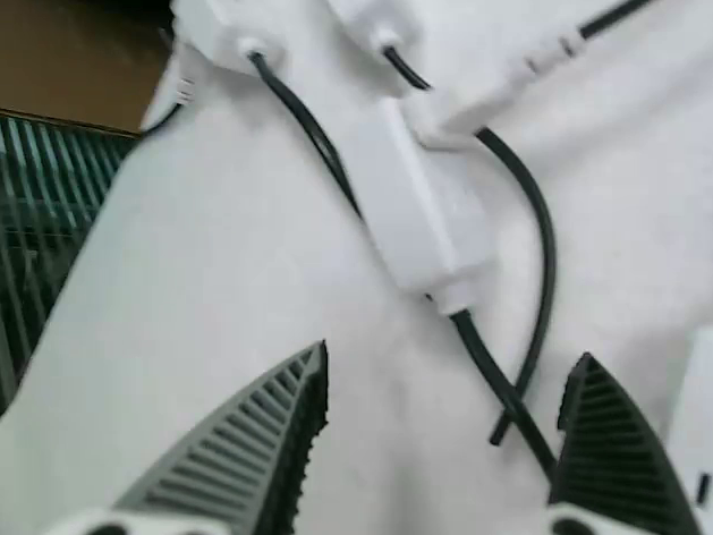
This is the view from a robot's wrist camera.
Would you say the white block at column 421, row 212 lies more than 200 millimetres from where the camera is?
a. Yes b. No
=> b.
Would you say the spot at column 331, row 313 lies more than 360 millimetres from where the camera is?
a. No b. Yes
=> a.
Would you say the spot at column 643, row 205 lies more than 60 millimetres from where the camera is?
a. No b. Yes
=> b.
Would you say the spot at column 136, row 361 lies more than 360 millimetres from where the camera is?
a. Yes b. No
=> b.
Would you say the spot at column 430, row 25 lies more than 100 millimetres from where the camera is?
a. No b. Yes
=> b.
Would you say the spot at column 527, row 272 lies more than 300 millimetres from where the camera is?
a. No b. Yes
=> a.
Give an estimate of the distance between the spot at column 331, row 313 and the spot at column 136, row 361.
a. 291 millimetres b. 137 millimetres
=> b.
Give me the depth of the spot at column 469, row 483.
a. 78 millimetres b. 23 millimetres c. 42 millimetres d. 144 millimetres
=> d.
